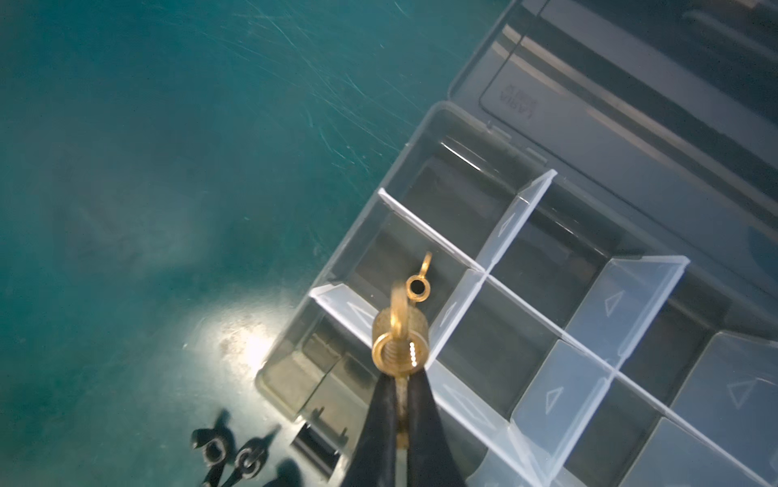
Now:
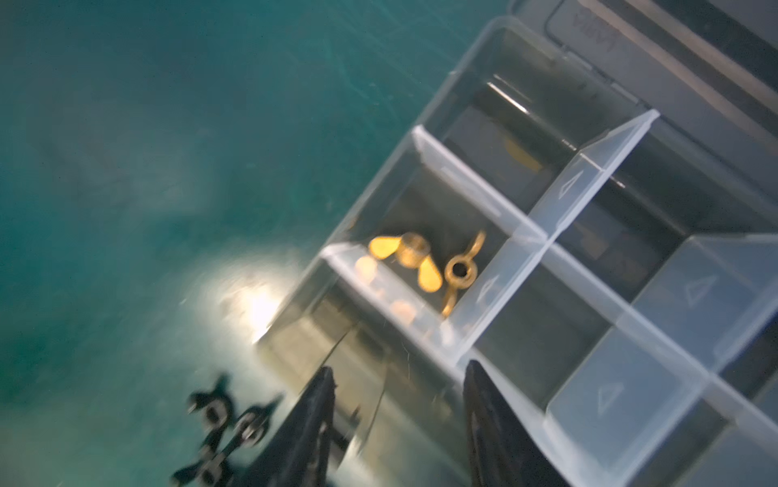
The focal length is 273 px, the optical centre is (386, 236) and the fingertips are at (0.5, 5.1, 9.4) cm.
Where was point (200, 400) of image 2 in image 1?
[201, 438]
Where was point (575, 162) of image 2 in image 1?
[513, 204]
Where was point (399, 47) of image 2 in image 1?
[369, 117]
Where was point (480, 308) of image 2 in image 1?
[441, 331]
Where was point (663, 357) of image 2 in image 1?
[587, 360]
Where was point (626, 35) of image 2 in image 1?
[542, 104]
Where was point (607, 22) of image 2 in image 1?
[527, 95]
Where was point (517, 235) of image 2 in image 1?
[470, 267]
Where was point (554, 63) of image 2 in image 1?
[483, 134]
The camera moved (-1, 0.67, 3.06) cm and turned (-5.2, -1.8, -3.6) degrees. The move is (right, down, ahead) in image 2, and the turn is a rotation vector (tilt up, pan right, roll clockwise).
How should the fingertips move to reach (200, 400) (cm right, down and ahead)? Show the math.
Match in image 1: (201, 438)
Lens distortion: small
Without the rotation = (201, 438) rotated by (5.2, 1.8, 3.6) degrees = (213, 388)
Parallax in x = 213 − 200 = 13 px
Pixels from centre = 213 − 386 = -173 px
Depth = (focal length × move right − pixels from centre × move ahead) / parallax = (273 × (-1) − (-173) × 3.06) / 13 = (-273 − (-529.38)) / 13 = 256.38 / 13 = 19.7 cm
Right of the camera ≈ -13.5 cm
Down from the camera ≈ 11.1 cm
From the fingertips = (right, down, depth) − fingertips = (-13.5, 11.1, 19.7) − (0.5, 5.1, 9.4) = (-14.0, 6.0, 10.3) cm
Between the fingers? no
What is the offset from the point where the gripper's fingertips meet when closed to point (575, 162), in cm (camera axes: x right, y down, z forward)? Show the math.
Match in image 1: (513, 204)
Lens distortion: small
Without the rotation = (513, 204) rotated by (5.2, 1.8, 3.6) degrees = (528, 186)
Parallax in x = 528 − 575 = -47 px
Pixels from centre = 528 − 386 = 142 px
Depth = (focal length × move right − pixels from centre × move ahead) / parallax = (273 × (-1) − 142 × 3.06) / (-47) = (-273 − 434.52) / (-47) = -707.52 / (-47) = 15.1 cm
Right of the camera ≈ 10.5 cm
Down from the camera ≈ -3.8 cm
From the fingertips = (right, down, depth) − fingertips = (10.5, -3.8, 15.1) − (0.5, 5.1, 9.4) = (10.0, -8.9, 5.7) cm
Between the fingers? no
